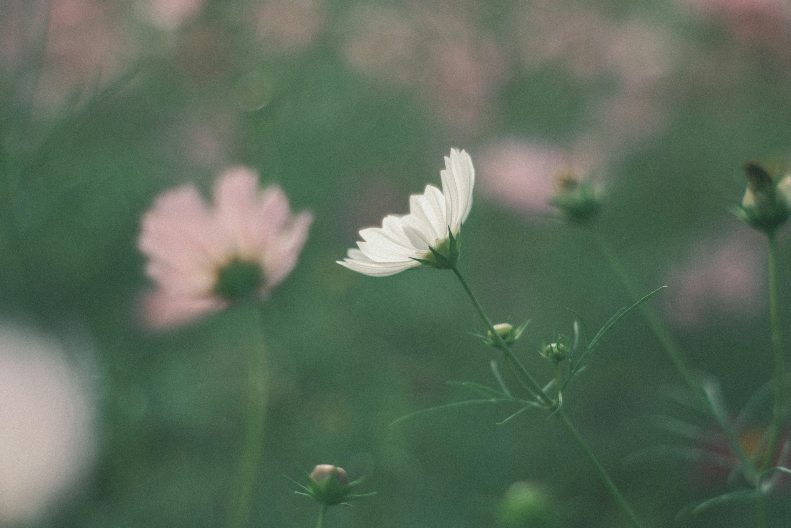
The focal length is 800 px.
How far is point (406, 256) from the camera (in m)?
0.288
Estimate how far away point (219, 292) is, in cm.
39.4
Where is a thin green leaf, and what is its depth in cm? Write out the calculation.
Position in the image: (452, 406)
Opposite edges: (390, 423), (521, 401)
Apparent span = √((521 − 390)² + (423 − 401)²) = 133 px
Real span ≈ 4.4 cm
Depth = focal length × real span / apparent span = 800 × 4.4 / 133 = 26.5 cm
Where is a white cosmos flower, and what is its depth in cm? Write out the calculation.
Position in the image: (418, 223)
Opposite edges: (360, 272), (474, 174)
Apparent span = √((474 − 360)² + (272 − 174)²) = 150 px
Real span ≈ 5.4 cm
Depth = focal length × real span / apparent span = 800 × 5.4 / 150 = 28.8 cm
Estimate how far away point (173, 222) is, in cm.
39.4
